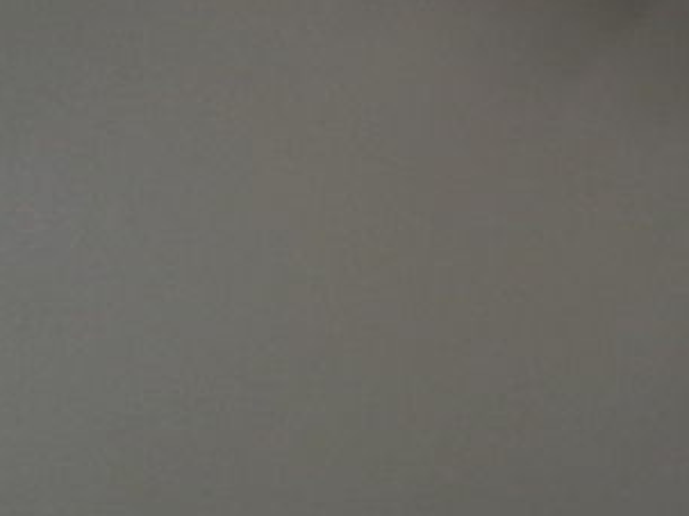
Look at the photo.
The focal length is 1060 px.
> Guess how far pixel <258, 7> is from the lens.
About 49.7 cm
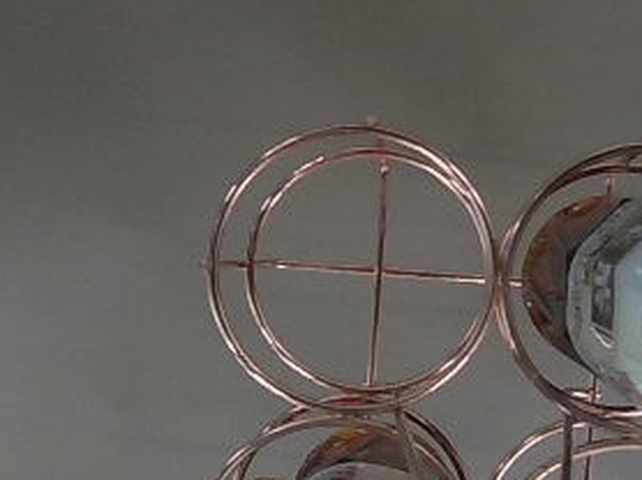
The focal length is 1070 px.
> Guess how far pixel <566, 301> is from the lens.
About 36.3 cm
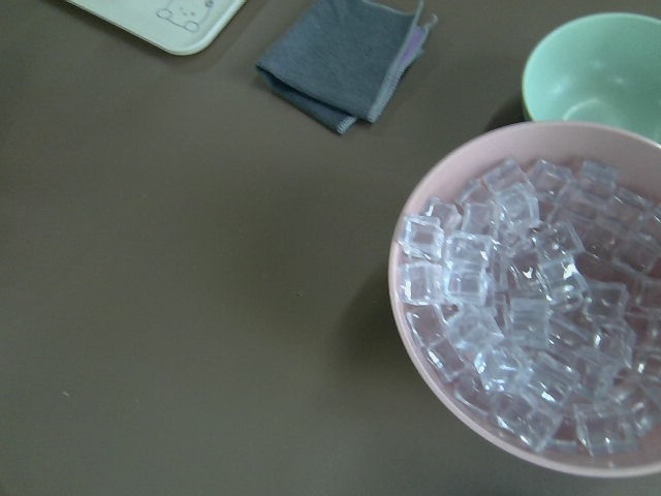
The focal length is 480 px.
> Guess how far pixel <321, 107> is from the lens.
About 43.6 cm
